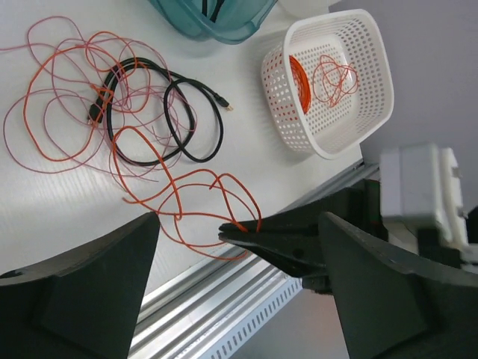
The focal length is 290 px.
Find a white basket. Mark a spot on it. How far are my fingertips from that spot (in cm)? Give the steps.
Where the fingertips would meet: pixel (227, 219), depth ≈ 14.9 cm
White basket: pixel (346, 35), depth ≈ 64.7 cm
Ahead = object depth - fingertip depth = 64.7 - 14.9 = 49.8 cm
Right of the fingertips ≈ 26.6 cm
Down from the fingertips ≈ -35.9 cm
Distance = sqrt(ahead^2 + right^2 + down^2) = sqrt(49.8^2 + 26.6^2 + (-35.9)^2) = 66.9 cm
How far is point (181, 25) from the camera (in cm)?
40.5
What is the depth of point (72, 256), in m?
0.090
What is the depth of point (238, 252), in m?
0.486
